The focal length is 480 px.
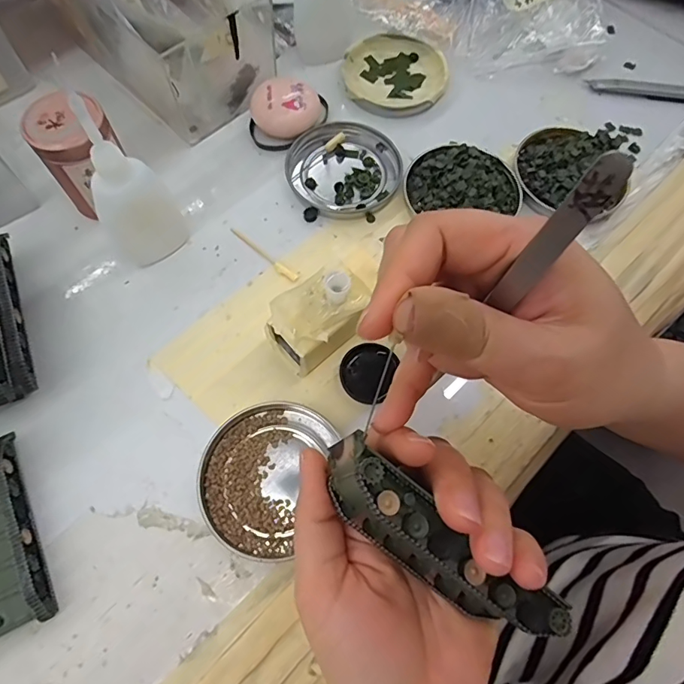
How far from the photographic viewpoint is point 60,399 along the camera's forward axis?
27.4 centimetres

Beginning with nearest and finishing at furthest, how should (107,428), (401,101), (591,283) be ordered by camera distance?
(591,283)
(107,428)
(401,101)

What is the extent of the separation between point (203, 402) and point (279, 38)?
0.989ft

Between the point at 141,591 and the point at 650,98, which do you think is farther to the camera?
the point at 650,98

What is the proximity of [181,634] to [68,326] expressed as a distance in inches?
7.30

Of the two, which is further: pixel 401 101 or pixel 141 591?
pixel 401 101

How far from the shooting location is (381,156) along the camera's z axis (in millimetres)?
348

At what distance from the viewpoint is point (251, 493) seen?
0.837ft

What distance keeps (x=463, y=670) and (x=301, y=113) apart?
1.096 ft

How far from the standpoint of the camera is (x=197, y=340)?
29.0 cm

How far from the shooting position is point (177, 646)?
0.230 metres

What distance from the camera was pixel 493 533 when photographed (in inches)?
6.29

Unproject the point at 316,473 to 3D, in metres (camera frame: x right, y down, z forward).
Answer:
(-0.011, 0.055, 0.200)

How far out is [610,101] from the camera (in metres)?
0.371

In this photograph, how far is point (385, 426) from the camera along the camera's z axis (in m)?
0.177

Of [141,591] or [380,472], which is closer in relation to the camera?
[380,472]

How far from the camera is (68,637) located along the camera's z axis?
0.230 m

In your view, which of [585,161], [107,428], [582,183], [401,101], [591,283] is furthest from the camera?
[401,101]

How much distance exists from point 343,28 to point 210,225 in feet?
0.600

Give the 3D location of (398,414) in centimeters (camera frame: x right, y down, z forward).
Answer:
(2.1, 2.7, 17.9)

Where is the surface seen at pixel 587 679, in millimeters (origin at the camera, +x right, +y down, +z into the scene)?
(112, 154, 218)

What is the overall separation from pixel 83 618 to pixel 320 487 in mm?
145

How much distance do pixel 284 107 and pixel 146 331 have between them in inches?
7.09
